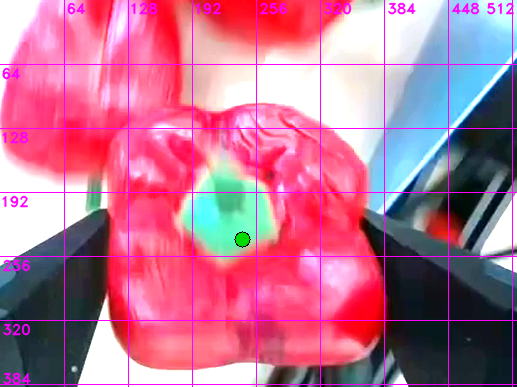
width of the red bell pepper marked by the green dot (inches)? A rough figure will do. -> approximately 2 inches
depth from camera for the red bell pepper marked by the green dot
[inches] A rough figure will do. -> approximately 3 inches
